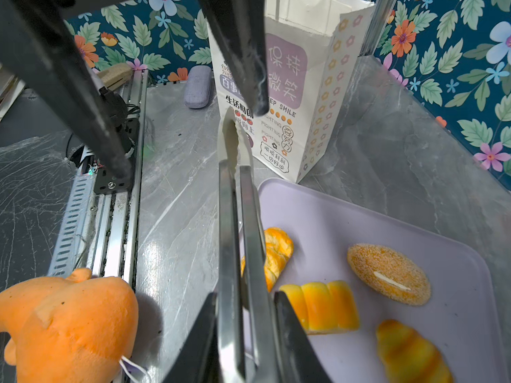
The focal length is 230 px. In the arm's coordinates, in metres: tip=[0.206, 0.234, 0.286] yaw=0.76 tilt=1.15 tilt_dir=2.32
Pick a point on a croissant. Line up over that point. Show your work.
Croissant: at (410, 353)
Spot straight below the gripper: (242, 302)
Error right in the image ~ 0.199 m
Error up in the image ~ -0.008 m
Image right, in the arm's axes = (cos(yaw), sin(yaw)) = (cos(0.76), sin(0.76)) = (0.725, 0.689)
Image up, in the arm's axes = (-sin(yaw), cos(yaw)) = (-0.689, 0.725)
Move = error right * image right + error up * image up = 0.199 * (0.725, 0.689) + (-0.008) * (-0.689, 0.725) = (0.150, 0.131) m
New position = tip + move = (0.206, 0.234) + (0.150, 0.131) = (0.356, 0.365) m
Length of the move = sqrt(0.150**2 + 0.131**2) = 0.199 m
Lined up already (within 0.02 m)? 0.199 >= 0.02, so no
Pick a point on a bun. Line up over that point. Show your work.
Bun: at (388, 274)
Spot straight below the gripper: (242, 302)
Error right in the image ~ 0.203 m
Error up in the image ~ 0.074 m
Image right, in the arm's axes = (cos(yaw), sin(yaw)) = (cos(0.76), sin(0.76)) = (0.725, 0.689)
Image up, in the arm's axes = (-sin(yaw), cos(yaw)) = (-0.689, 0.725)
Move = error right * image right + error up * image up = 0.203 * (0.725, 0.689) + 0.074 * (-0.689, 0.725) = (0.096, 0.194) m
New position = tip + move = (0.206, 0.234) + (0.096, 0.194) = (0.302, 0.428) m
Length of the move = sqrt(0.096**2 + 0.194**2) = 0.216 m
Lined up already (within 0.02 m)? 0.216 >= 0.02, so no
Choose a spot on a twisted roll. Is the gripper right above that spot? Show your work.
Twisted roll: at (277, 248)
Spot straight below the gripper: (242, 302)
Error right in the image ~ 0.057 m
Error up in the image ~ 0.114 m
Image right, in the arm's axes = (cos(yaw), sin(yaw)) = (cos(0.76), sin(0.76)) = (0.725, 0.689)
Image up, in the arm's axes = (-sin(yaw), cos(yaw)) = (-0.689, 0.725)
Move = error right * image right + error up * image up = 0.057 * (0.725, 0.689) + 0.114 * (-0.689, 0.725) = (-0.037, 0.122) m
New position = tip + move = (0.206, 0.234) + (-0.037, 0.122) = (0.169, 0.356) m
Length of the move = sqrt((-0.037)**2 + 0.122**2) = 0.127 m
Lined up (within 0.02 m)? 0.127 >= 0.02, so no
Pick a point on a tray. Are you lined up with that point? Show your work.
Tray: at (361, 216)
Spot straight below the gripper: (242, 302)
Error right in the image ~ 0.220 m
Error up in the image ~ 0.182 m
Image right, in the arm's axes = (cos(yaw), sin(yaw)) = (cos(0.76), sin(0.76)) = (0.725, 0.689)
Image up, in the arm's axes = (-sin(yaw), cos(yaw)) = (-0.689, 0.725)
Move = error right * image right + error up * image up = 0.220 * (0.725, 0.689) + 0.182 * (-0.689, 0.725) = (0.034, 0.284) m
New position = tip + move = (0.206, 0.234) + (0.034, 0.284) = (0.240, 0.518) m
Length of the move = sqrt(0.034**2 + 0.284**2) = 0.286 m
Lined up (within 0.02 m)? 0.286 >= 0.02, so no
